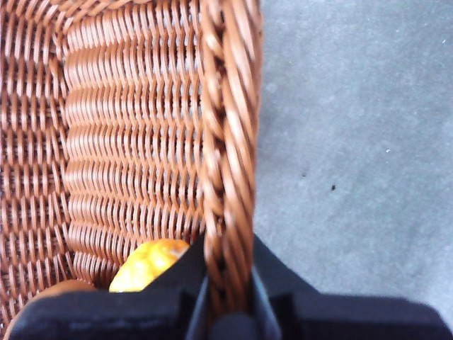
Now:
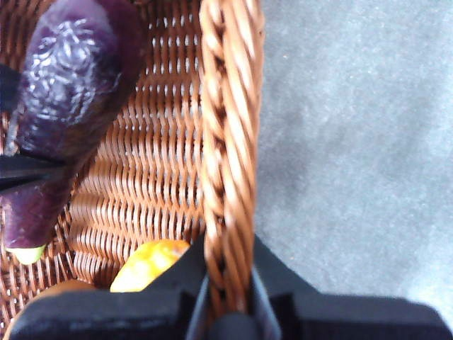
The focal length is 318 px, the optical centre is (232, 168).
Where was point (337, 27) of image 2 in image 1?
hidden
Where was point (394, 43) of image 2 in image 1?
hidden
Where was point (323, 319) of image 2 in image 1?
on the gripper
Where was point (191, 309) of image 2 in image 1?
on the gripper
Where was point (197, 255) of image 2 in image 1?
on the gripper
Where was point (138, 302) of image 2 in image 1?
on the gripper
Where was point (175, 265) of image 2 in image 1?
on the gripper
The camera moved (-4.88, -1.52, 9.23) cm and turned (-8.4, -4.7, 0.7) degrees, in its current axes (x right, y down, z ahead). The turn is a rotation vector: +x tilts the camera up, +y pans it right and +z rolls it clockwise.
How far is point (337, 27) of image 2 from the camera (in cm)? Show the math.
In image 1: hidden, so can't triangulate
Estimated depth ~ 18.9 cm
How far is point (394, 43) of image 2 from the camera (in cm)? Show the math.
In image 1: hidden, so can't triangulate
Estimated depth ~ 17.4 cm
